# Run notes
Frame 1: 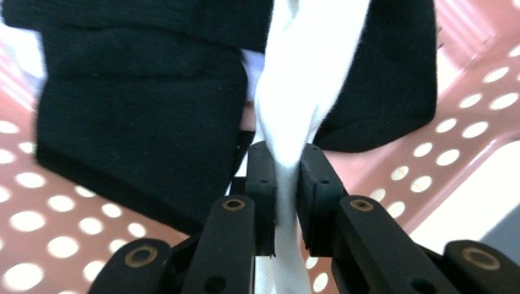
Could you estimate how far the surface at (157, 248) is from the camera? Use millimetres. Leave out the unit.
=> 56
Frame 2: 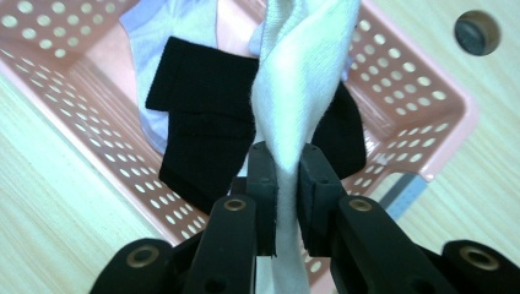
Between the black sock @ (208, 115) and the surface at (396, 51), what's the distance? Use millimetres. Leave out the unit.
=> 153
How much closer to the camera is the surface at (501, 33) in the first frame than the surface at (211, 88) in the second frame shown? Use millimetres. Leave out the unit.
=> 116
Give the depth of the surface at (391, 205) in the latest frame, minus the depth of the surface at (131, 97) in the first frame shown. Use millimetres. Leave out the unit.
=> 60
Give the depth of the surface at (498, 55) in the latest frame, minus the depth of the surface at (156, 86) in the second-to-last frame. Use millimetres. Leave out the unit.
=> 157
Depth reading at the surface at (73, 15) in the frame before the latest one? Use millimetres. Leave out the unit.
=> 113
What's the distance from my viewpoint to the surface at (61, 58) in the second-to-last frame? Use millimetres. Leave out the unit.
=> 108
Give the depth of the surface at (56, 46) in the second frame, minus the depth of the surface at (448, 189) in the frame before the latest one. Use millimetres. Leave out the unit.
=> 129
